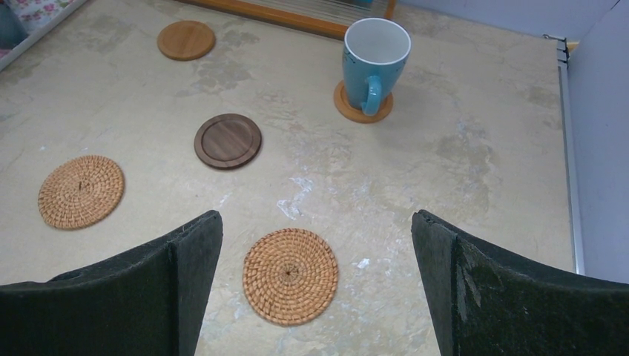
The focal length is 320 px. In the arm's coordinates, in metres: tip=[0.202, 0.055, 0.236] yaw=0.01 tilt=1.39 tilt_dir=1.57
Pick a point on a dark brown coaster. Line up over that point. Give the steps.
Dark brown coaster: at (228, 140)
Spot straight below the gripper: (313, 297)
Gap right in the image ≈ -0.117 m
Gap up in the image ≈ 0.201 m
Image right, in the arm's axes = (cos(yaw), sin(yaw)) = (cos(0.01), sin(0.01)) = (1.000, 0.010)
Image up, in the arm's axes = (-sin(yaw), cos(yaw)) = (-0.010, 1.000)
Move = gap right * image right + gap up * image up = -0.117 * (1.000, 0.010) + 0.201 * (-0.010, 1.000) = (-0.119, 0.200) m
Target = tip + move = (0.202, 0.055) + (-0.119, 0.200) = (0.083, 0.255) m
Length of the move = sqrt((-0.119)^2 + 0.200^2) = 0.233 m
Already lined up (within 0.02 m)? 0.233 >= 0.02, so no
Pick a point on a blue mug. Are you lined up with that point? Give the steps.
Blue mug: at (376, 50)
Spot straight below the gripper: (313, 297)
Gap right in the image ≈ 0.082 m
Gap up in the image ≈ 0.303 m
Image right, in the arm's axes = (cos(yaw), sin(yaw)) = (cos(0.01), sin(0.01)) = (1.000, 0.010)
Image up, in the arm's axes = (-sin(yaw), cos(yaw)) = (-0.010, 1.000)
Move = gap right * image right + gap up * image up = 0.082 * (1.000, 0.010) + 0.303 * (-0.010, 1.000) = (0.079, 0.304) m
Target = tip + move = (0.202, 0.055) + (0.079, 0.304) = (0.281, 0.359) m
Length of the move = sqrt(0.079^2 + 0.304^2) = 0.314 m
Lined up (within 0.02 m)? 0.314 >= 0.02, so no
